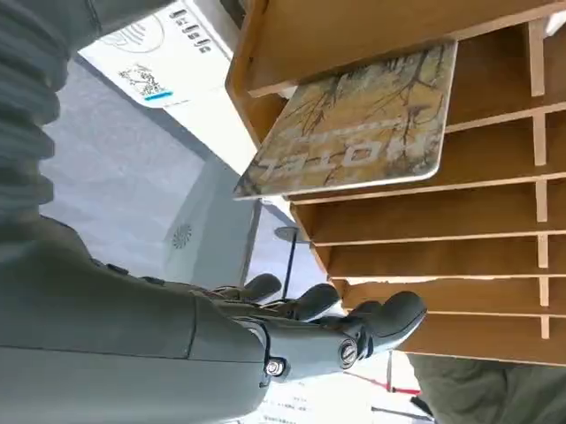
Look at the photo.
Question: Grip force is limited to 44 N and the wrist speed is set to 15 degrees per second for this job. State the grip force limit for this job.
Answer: The grip force limit is 44 N.

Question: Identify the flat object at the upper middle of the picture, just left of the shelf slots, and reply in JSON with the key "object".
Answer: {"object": "card"}

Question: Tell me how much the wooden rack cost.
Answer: The photo doesn't show what the wooden rack cost, so I can't tell.

Question: How much distance separates the camera from the tan card at pixel (358, 124) in m? Format: JSON
Answer: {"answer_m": 0.095}

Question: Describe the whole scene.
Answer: A grey robotic hand reaches in from the left beside a brown wooden rack divided into slots. A card with a tree pattern and pale lettering sticks out of one of the slots. Behind them are a grey floor, white surfaces with printed markings, and some dark green fabric at the lower right.

